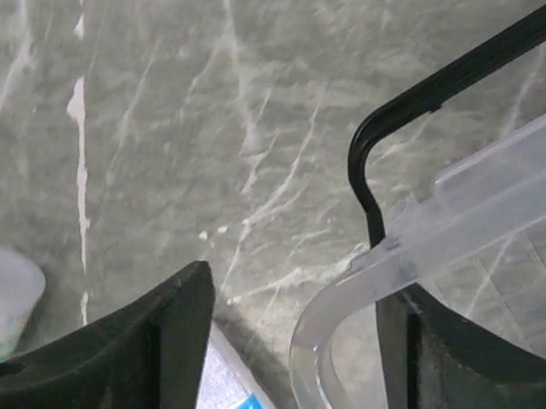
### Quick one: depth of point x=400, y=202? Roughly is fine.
23 cm

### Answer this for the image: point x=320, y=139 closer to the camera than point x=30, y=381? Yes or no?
No

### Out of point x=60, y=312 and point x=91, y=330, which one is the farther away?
Point x=60, y=312

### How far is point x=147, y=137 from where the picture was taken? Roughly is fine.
26 cm

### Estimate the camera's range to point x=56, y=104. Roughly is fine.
27 cm

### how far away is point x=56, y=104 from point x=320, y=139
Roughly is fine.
14 cm

